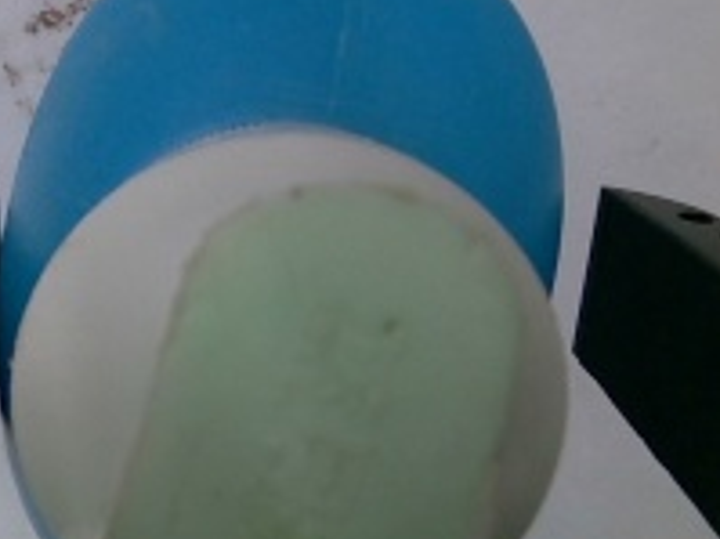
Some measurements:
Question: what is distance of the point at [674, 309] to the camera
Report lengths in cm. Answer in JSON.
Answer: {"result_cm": 9.9}

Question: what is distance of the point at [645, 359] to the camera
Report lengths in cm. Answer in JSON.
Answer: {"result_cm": 10.5}

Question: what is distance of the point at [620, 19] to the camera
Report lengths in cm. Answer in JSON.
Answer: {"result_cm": 23.7}

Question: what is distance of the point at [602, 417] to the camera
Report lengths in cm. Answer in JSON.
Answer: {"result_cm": 26.7}

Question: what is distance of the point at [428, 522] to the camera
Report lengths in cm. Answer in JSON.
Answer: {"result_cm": 6.8}

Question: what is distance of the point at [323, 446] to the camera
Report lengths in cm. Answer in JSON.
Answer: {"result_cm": 6.6}

